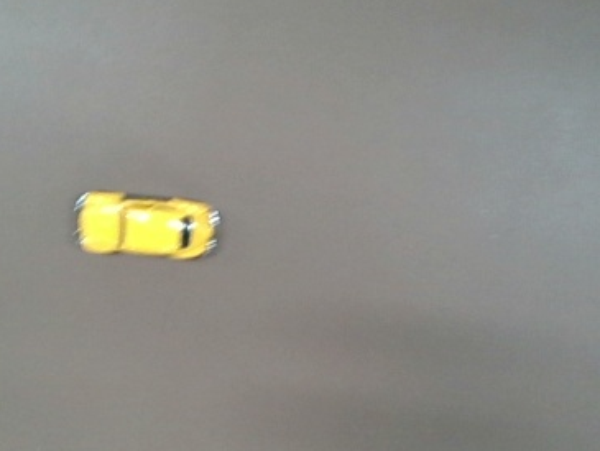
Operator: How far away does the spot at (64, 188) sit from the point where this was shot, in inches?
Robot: 20.0 in
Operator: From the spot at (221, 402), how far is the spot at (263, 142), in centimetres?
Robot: 22.4 cm
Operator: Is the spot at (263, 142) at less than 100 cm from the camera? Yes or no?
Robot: yes
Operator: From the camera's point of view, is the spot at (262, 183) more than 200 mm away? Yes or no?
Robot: yes
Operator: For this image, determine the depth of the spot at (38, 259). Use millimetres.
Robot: 510 mm
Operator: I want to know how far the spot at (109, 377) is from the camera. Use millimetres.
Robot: 527 mm
